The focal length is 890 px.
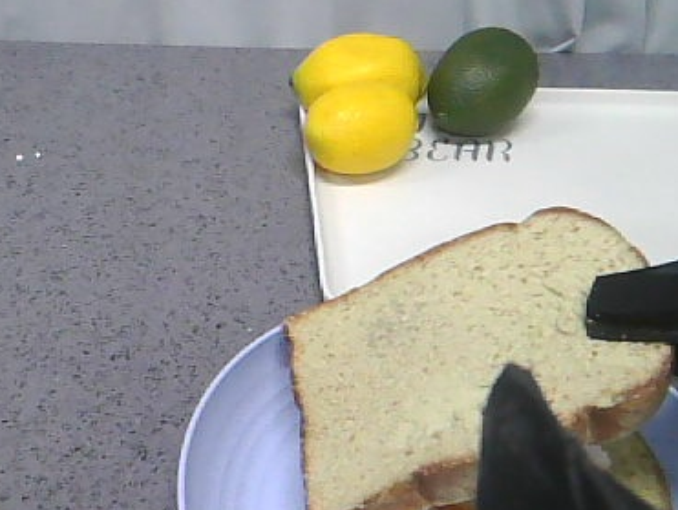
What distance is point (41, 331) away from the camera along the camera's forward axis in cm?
43.9

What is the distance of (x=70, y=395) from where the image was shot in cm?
40.7

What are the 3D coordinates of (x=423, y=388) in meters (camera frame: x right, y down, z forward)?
(0.031, 0.050, 0.337)

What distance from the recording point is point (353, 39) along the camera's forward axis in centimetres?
60.5

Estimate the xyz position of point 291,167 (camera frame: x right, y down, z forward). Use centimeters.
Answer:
(-3.1, -5.7, 58.6)

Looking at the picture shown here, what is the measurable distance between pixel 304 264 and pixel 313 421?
17.5 centimetres

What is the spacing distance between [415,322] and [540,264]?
0.171 feet

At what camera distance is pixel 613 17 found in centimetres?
75.7

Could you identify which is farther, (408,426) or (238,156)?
(238,156)

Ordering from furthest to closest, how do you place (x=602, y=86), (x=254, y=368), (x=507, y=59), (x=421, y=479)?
1. (x=602, y=86)
2. (x=507, y=59)
3. (x=254, y=368)
4. (x=421, y=479)

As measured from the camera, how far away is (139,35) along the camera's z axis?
71.6 centimetres

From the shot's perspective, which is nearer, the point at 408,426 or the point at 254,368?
the point at 408,426

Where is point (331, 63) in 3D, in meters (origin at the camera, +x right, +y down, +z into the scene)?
(-0.005, -0.125, 0.591)

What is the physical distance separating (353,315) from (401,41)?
0.292 meters

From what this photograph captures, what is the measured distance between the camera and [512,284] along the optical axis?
0.353 metres

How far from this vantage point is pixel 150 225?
0.520 meters

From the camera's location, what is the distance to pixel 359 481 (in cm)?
31.7

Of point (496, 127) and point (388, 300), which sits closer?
point (388, 300)

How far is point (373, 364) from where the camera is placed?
1.153 ft

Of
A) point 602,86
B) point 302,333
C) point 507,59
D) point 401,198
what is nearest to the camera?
point 302,333

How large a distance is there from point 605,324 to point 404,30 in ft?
1.555

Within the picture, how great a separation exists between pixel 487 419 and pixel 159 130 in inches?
20.84

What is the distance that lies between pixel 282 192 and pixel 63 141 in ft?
0.511
